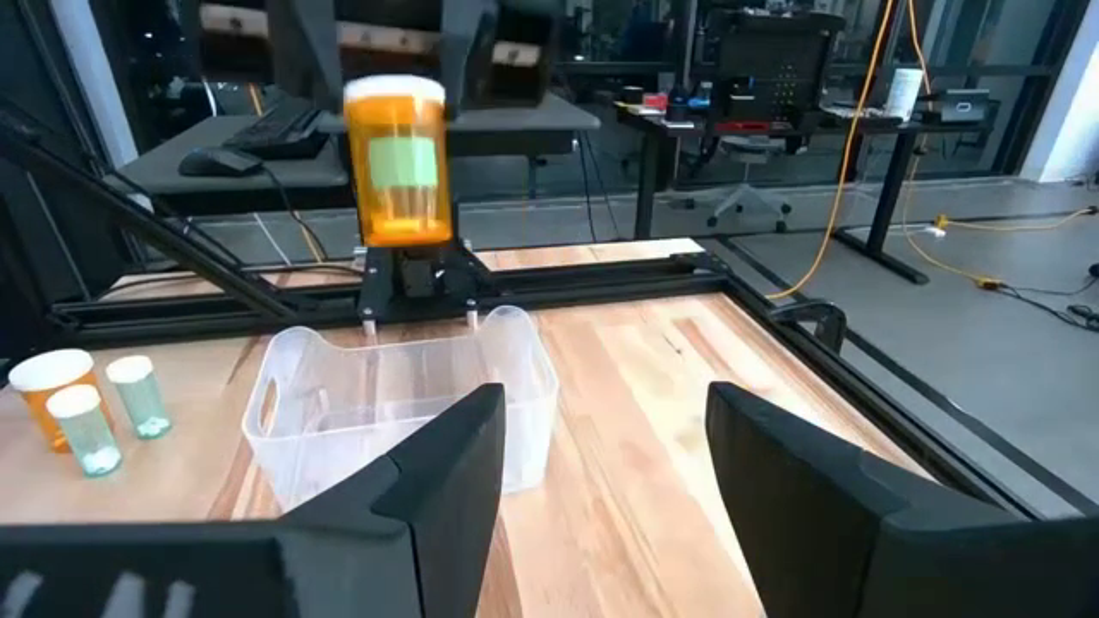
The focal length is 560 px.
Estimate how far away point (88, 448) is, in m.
0.38
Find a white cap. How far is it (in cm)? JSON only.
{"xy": [74, 400], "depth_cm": 36.7}
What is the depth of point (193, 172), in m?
0.84
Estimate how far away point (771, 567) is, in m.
0.08
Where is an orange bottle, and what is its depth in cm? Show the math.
Location: (395, 103)
Opposite edges: (392, 77), (403, 246)
Size in pixels = sqrt((403 - 392)**2 + (246 - 77)**2) = 169 px
Real size ~ 7.0 cm
Distance = focal length * real size / size in pixels = 560 * 7.0 / 169 = 23.2 cm
